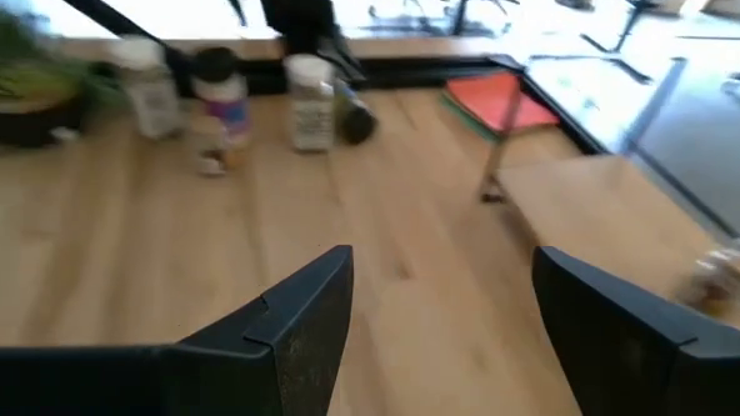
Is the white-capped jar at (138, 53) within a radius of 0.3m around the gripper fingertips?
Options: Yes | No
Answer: No
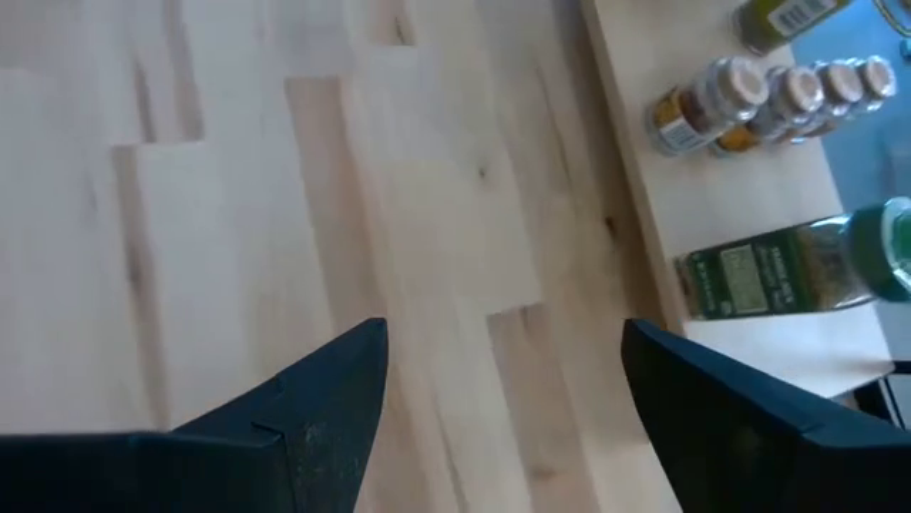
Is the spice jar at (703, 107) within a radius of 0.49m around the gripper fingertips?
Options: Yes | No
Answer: Yes
